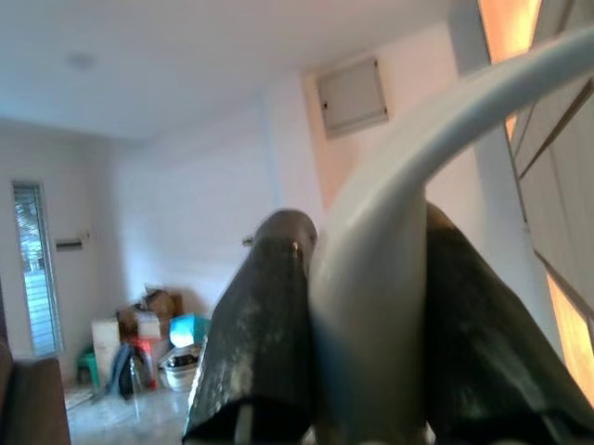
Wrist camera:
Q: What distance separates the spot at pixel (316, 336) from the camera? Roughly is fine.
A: approx. 0.06 metres
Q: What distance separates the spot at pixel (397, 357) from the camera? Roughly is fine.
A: approx. 0.06 metres
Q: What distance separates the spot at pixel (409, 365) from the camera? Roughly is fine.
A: approx. 0.06 metres
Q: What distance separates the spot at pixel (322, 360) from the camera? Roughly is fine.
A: approx. 0.06 metres
